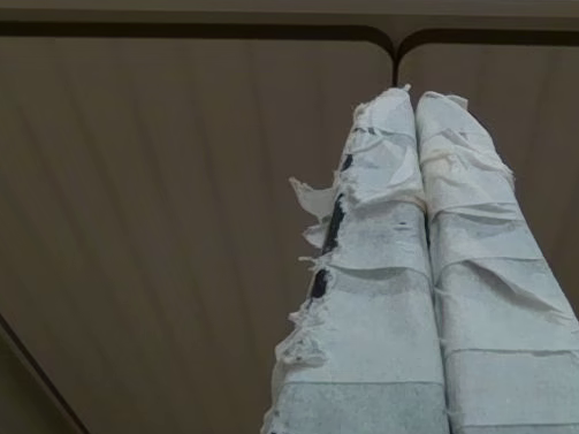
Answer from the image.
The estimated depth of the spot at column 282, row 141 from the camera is 0.568 metres.
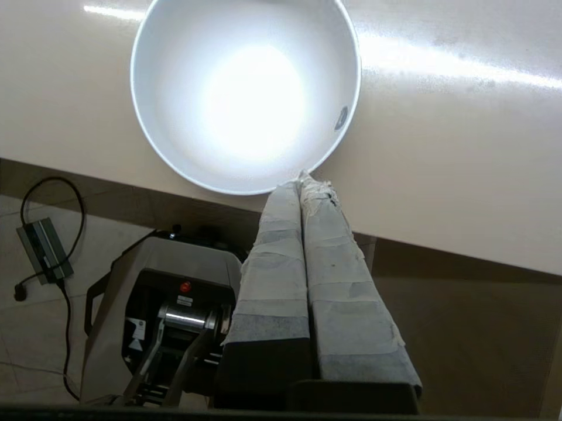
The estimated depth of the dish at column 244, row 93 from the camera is 0.229 metres.
